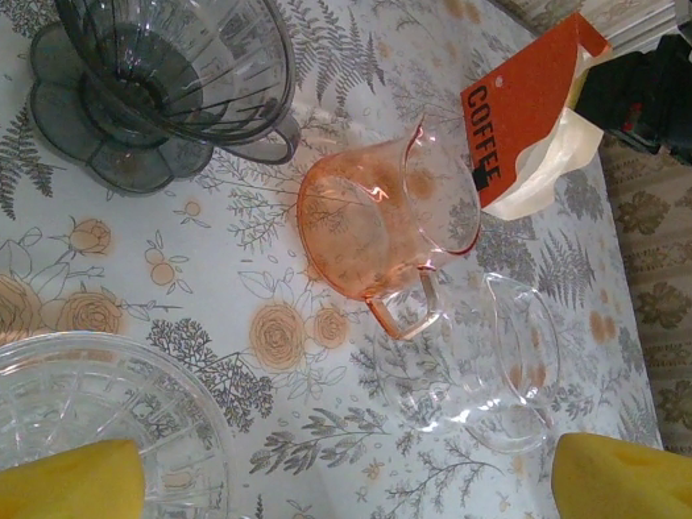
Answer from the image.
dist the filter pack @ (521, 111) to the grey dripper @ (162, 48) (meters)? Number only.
0.320

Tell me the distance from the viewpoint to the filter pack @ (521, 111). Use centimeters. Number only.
45.7

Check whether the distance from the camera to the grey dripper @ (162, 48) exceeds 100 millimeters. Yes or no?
yes

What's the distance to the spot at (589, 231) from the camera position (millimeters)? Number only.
672

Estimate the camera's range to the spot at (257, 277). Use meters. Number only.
0.304

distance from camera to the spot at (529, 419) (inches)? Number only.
18.4

